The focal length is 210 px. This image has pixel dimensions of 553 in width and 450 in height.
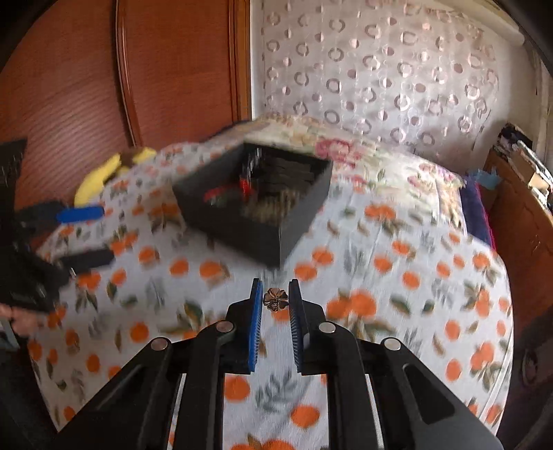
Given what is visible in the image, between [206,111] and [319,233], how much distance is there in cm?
111.8

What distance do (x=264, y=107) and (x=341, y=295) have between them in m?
2.341

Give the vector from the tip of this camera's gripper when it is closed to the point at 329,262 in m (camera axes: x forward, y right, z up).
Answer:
(0.068, 0.050, 0.009)

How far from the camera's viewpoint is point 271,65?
5.426 feet

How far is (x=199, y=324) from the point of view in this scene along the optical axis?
15.4cm

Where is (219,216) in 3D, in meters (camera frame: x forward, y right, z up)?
(0.180, -0.048, 0.015)

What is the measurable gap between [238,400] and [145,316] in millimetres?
108

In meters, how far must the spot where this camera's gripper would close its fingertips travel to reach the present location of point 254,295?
0.030

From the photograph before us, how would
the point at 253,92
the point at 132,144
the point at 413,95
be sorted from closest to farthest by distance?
the point at 132,144, the point at 413,95, the point at 253,92

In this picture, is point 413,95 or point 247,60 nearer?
point 413,95

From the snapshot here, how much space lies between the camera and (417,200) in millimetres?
725

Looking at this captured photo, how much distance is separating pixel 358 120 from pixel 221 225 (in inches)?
78.72

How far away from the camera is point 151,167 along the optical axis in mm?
349

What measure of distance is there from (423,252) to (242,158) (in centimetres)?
25.6

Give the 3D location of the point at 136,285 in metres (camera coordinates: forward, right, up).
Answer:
(0.176, -0.139, -0.052)

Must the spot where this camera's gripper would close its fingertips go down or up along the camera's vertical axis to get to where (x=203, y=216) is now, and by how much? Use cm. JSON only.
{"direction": "up", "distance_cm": 5.3}

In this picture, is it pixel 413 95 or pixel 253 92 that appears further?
pixel 253 92

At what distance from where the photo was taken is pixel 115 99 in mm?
547

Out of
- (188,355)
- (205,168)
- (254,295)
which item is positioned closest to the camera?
(188,355)

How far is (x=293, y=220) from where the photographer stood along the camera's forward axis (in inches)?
6.66

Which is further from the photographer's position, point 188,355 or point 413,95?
point 413,95

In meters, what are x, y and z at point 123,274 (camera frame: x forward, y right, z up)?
(0.183, -0.164, -0.044)

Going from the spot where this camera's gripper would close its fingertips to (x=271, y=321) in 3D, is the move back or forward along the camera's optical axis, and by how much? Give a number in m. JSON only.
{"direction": "forward", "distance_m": 0.029}

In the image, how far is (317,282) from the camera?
181 millimetres

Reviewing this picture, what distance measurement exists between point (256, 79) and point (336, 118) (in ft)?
3.116

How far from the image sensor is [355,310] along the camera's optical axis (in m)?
0.161

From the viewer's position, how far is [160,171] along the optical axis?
0.332 m
